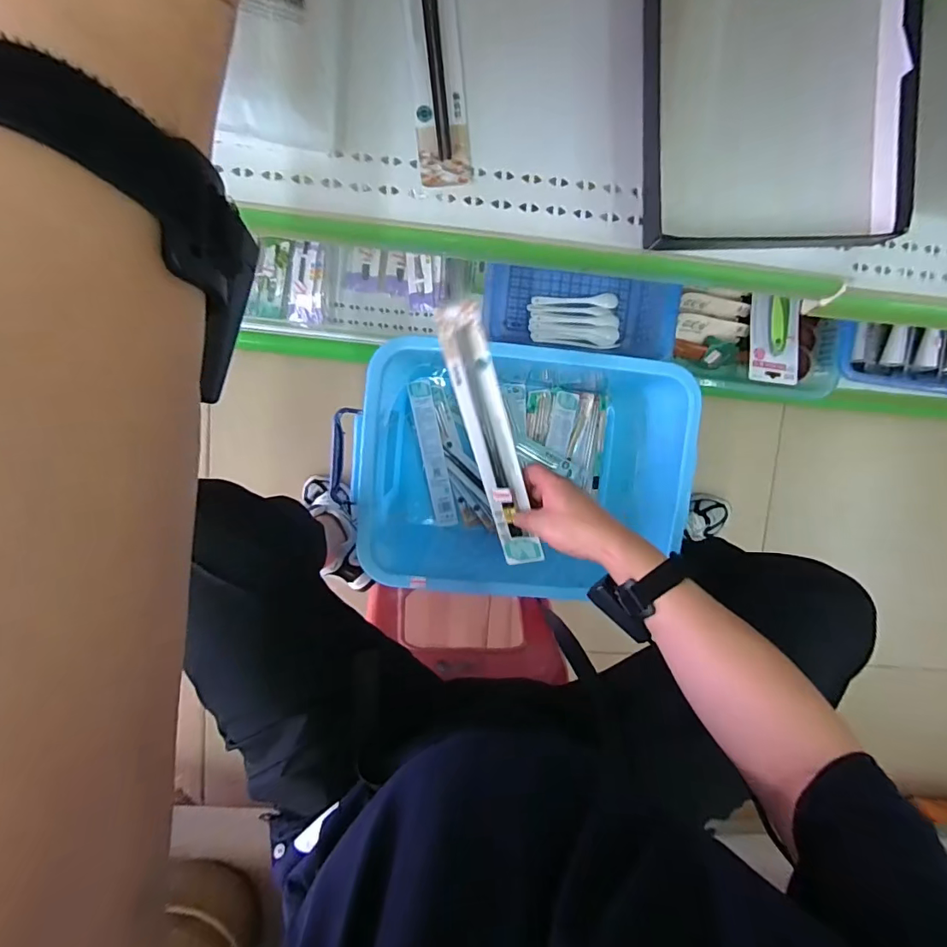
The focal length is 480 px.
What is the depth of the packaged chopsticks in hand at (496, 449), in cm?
51.6
